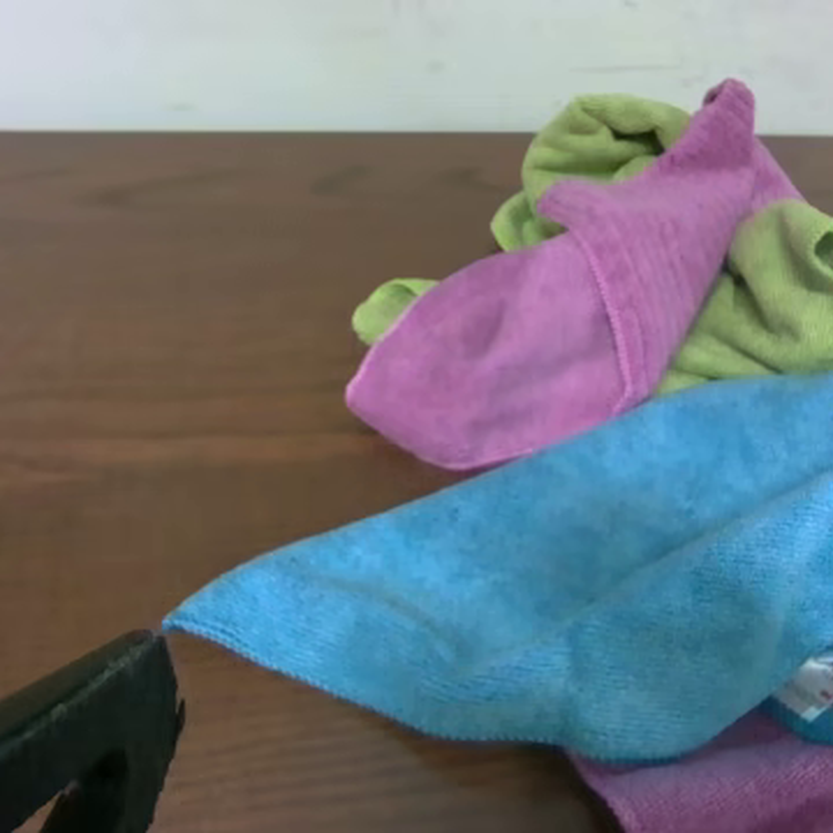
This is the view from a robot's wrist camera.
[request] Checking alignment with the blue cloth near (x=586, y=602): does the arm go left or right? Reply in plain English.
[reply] To center on the blue cloth near (x=586, y=602), the arm must translate right.
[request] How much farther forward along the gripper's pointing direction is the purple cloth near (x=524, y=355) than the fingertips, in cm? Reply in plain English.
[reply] The gripper's remaining advance to be level with the purple cloth near (x=524, y=355) is 22.2 cm.
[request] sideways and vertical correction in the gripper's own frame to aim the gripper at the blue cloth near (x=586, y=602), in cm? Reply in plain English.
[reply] The sideways and vertical offset from the gripper's axis to the blue cloth near (x=586, y=602) is 2.0 cm to the right and 9.4 cm down.
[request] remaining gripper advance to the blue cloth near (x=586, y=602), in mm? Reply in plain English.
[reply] Along where the gripper points, the separation between its tips and the blue cloth near (x=586, y=602) is 134 mm.
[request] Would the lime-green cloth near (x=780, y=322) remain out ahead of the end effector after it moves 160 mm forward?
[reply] Yes
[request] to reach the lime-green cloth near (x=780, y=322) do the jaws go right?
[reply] Yes
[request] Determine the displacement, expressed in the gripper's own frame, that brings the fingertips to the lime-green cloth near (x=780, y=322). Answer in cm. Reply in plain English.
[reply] The hand-frame displacement from the fingertips to the lime-green cloth near (x=780, y=322) is 11.4 cm to the right, 3.3 cm down and 25.5 cm forward.
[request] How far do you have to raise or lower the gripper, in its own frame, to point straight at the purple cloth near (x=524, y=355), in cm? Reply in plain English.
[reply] The gripper's vertical error to the purple cloth near (x=524, y=355), expressed in its own frame, is 3.7 cm down.
